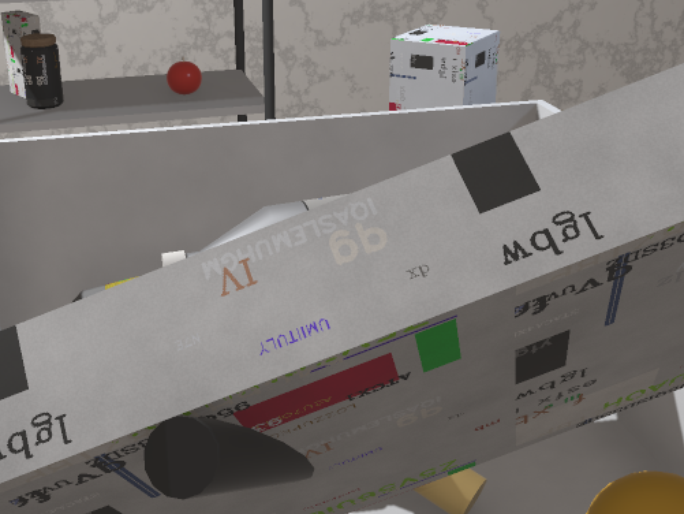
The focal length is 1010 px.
Of the spot at (664, 316) and the spot at (417, 290), the camera is farther from the spot at (664, 316).
The vector from the box at (369, 335) to the spot at (294, 361) has a length of 24 mm.
Depth comparison of the spot at (235, 84) and the box at (369, 335): the farther is the spot at (235, 84).
